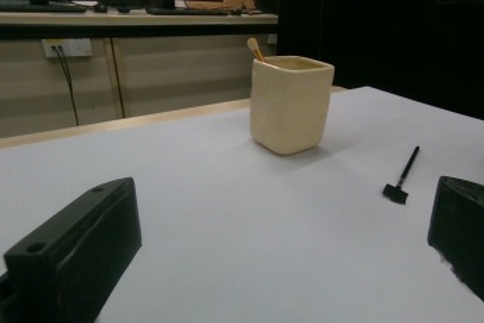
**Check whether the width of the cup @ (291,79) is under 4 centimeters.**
Nope

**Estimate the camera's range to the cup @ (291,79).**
The depth is 0.340 meters.

